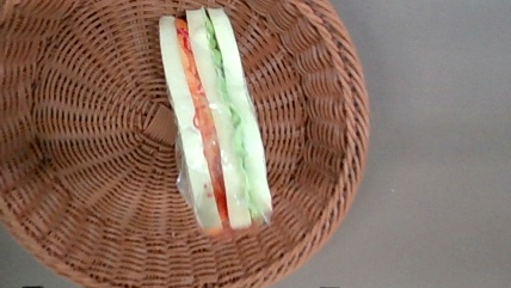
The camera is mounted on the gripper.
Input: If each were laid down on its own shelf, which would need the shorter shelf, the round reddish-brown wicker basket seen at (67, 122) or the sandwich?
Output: the sandwich
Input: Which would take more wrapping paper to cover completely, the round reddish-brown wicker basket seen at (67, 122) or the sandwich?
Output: the round reddish-brown wicker basket
